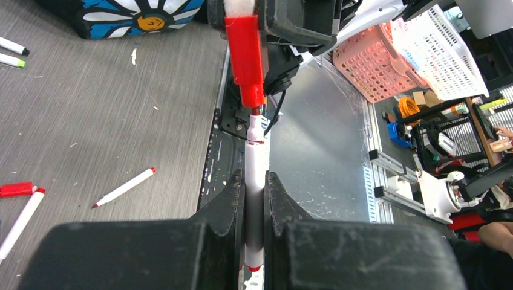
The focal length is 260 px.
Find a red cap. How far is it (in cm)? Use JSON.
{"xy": [242, 33], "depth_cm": 8.5}
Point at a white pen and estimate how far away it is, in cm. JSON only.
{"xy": [148, 172], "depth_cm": 35.6}
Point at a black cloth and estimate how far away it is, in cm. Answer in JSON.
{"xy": [485, 264], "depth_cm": 80.9}
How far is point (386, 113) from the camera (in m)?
3.129
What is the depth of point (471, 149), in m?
3.065
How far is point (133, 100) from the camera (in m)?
0.384
